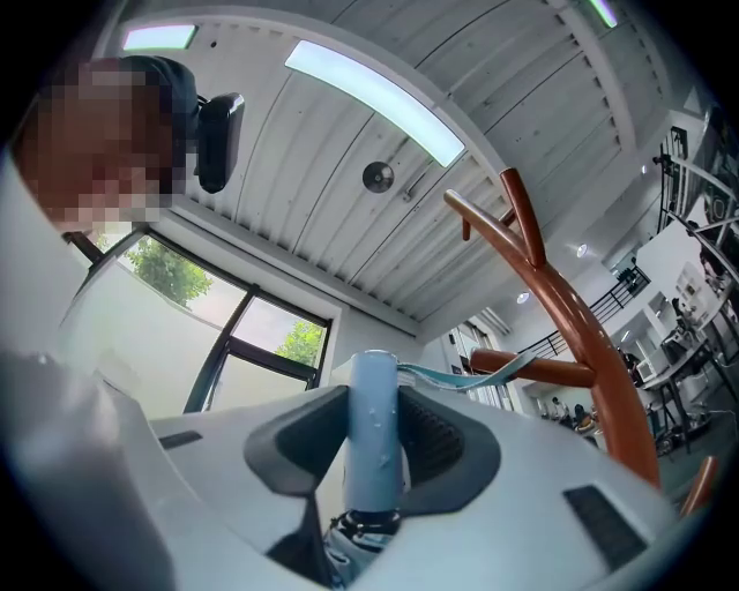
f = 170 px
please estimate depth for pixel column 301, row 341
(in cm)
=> 179.6
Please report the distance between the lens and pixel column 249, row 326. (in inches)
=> 59.5
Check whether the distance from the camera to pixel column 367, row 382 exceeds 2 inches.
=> yes
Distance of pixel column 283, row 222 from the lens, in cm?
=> 154.2
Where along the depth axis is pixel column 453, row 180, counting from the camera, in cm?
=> 123.6
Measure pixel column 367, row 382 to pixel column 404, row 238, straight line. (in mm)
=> 1719
